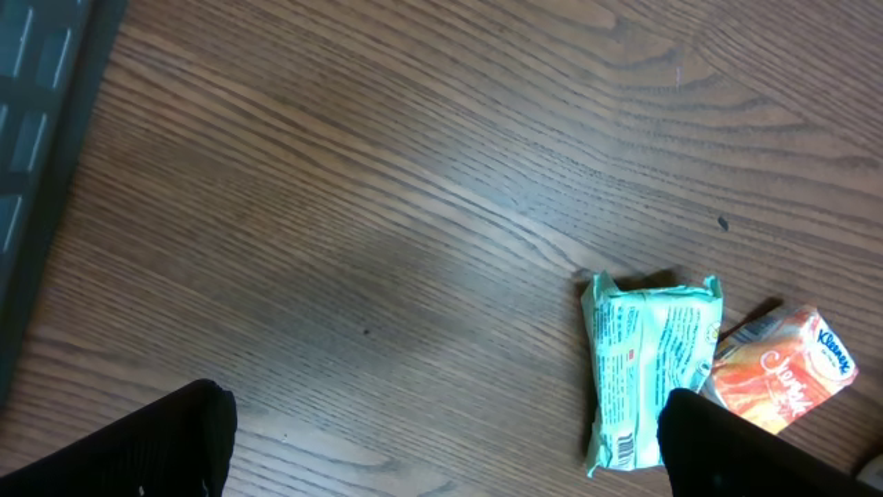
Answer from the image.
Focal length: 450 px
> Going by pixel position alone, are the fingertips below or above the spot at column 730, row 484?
Above
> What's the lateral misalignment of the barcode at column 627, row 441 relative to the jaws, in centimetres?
10.4 centimetres right
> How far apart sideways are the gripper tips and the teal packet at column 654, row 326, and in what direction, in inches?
4.5 inches right
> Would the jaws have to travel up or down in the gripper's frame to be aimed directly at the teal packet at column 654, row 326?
Down
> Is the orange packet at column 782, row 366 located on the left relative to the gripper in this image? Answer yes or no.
No
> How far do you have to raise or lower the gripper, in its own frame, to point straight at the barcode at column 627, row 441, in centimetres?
13.5 centimetres down
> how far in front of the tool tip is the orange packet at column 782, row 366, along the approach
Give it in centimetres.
Around 12.4 centimetres
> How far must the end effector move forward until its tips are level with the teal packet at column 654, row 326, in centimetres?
Around 12.6 centimetres
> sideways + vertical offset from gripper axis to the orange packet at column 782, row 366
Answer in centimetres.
19.1 centimetres right and 9.6 centimetres down
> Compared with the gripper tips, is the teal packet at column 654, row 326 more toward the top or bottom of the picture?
Top
